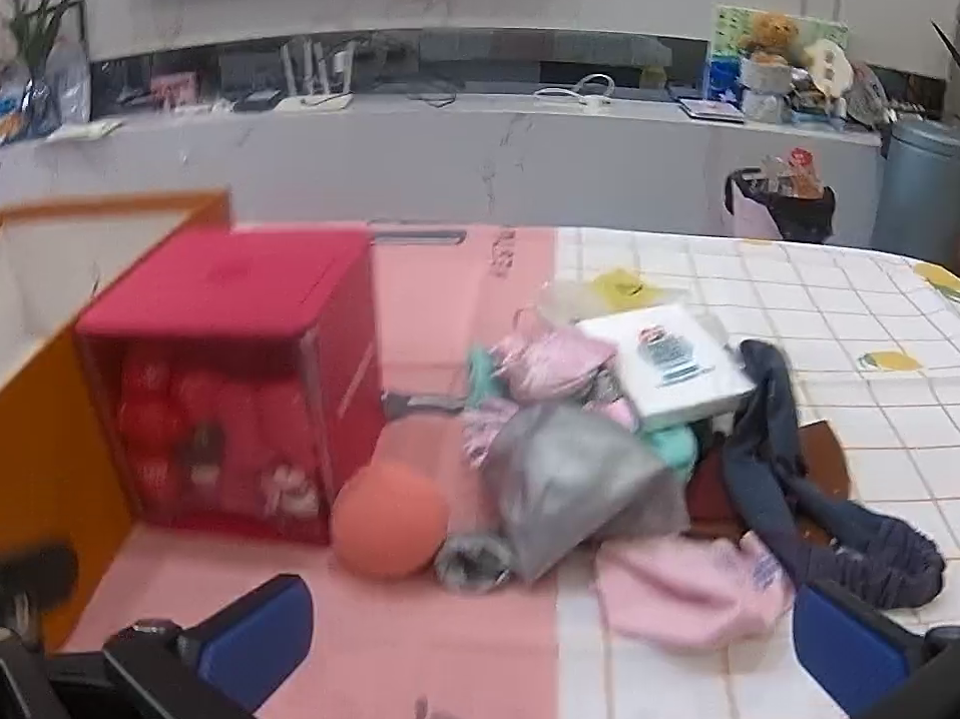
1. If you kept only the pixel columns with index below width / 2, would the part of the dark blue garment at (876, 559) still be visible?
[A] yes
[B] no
B
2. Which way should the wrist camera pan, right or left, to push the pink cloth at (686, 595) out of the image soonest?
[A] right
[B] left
B
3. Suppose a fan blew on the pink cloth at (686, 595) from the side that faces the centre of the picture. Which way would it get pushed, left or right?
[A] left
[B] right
B
